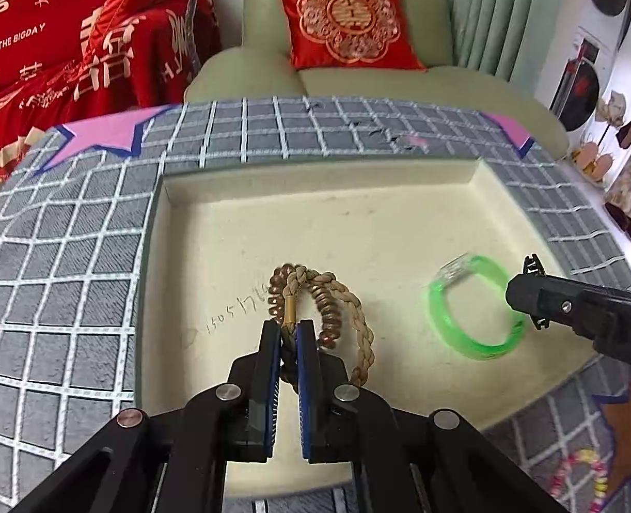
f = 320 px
<question>Tell me which of the point at (104, 399) and the point at (455, 361) is more distant from the lens. Tell me briefly.</question>
<answer>The more distant is the point at (455, 361).</answer>
<question>From this vantage point, how far off is the point at (497, 66)? [centimeters] No need to be exact. Tell me briefly.</question>
<answer>Its depth is about 87 centimeters.</answer>
<question>Give me the direct distance from the point at (455, 361) to the point at (258, 58). [centimeters] No need to be exact. Tell me briefly.</question>
<answer>Just about 73 centimeters.</answer>
<question>From the viewpoint of this shot, is the point at (480, 206) under 10 centimeters away? Yes or no?</question>
<answer>no</answer>
<question>i need the depth for the point at (429, 189)
[centimeters] No need to be exact. Tell me briefly.</question>
<answer>It's about 28 centimeters away.</answer>
<question>What is the distance between the camera and the point at (258, 58)? [centimeters] No need to be exact. Tell me briefly.</question>
<answer>It's roughly 63 centimeters from the lens.</answer>
<question>Estimate the camera's range to the point at (298, 360). [centimeters] No need to be exact. Tell me briefly.</question>
<answer>The camera is 10 centimeters from the point at (298, 360).</answer>
<question>What distance is there between the point at (497, 66) and the point at (104, 399)? [centimeters] No need to be exact. Tell me briefly.</question>
<answer>Roughly 131 centimeters.</answer>
